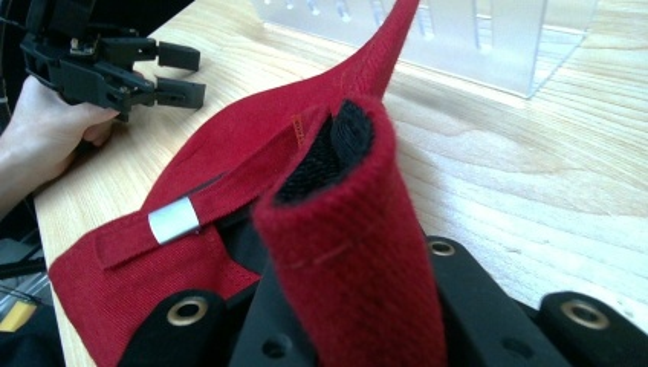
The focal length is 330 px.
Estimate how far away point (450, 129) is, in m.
0.203
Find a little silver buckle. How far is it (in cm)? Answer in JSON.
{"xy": [171, 220], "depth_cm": 20.4}
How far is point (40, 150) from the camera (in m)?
0.294
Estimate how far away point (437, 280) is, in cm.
7.0
